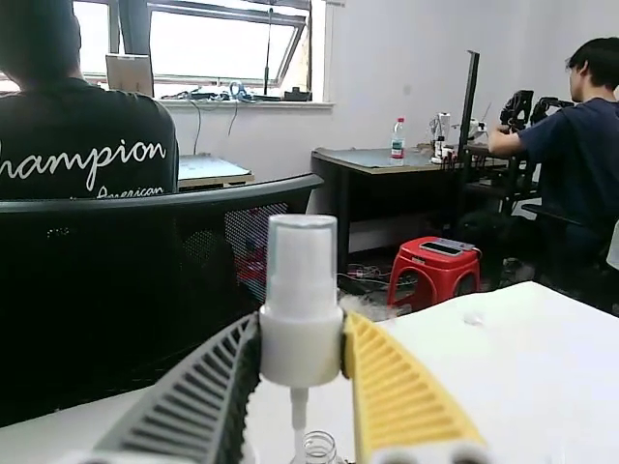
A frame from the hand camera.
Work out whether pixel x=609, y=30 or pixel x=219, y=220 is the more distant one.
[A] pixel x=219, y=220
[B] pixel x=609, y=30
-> B
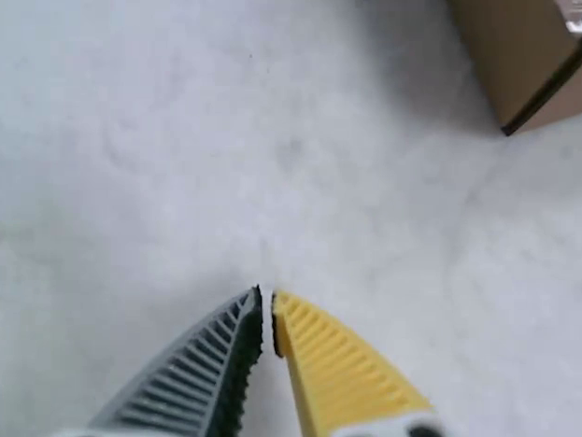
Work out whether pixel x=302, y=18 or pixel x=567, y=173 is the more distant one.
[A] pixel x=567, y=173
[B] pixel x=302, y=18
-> B
